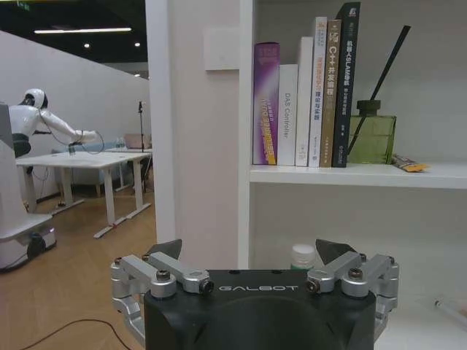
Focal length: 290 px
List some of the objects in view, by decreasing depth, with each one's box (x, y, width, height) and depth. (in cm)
1. black tripod: [138, 101, 15, 91]; 432.1 cm
2. white table: [105, 147, 48, 45]; 416.5 cm
3. white table: [16, 152, 134, 86]; 300.1 cm
4. white robot: [0, 89, 97, 182]; 229.2 cm
5. white box: [204, 27, 35, 44]; 64.8 cm
6. green glass bottle: [347, 100, 49, 64]; 53.0 cm
7. white capped bottle: [290, 244, 26, 26]; 49.3 cm
8. yellow snack packet: [392, 154, 37, 18]; 47.7 cm
9. purple box: [252, 42, 28, 123]; 47.5 cm
10. white book: [277, 64, 21, 102]; 47.3 cm
11. white book: [295, 36, 18, 130]; 45.7 cm
12. brown book: [320, 20, 21, 148]; 44.8 cm
13. white book: [309, 17, 18, 151]; 44.7 cm
14. black book: [332, 2, 28, 166]; 43.9 cm

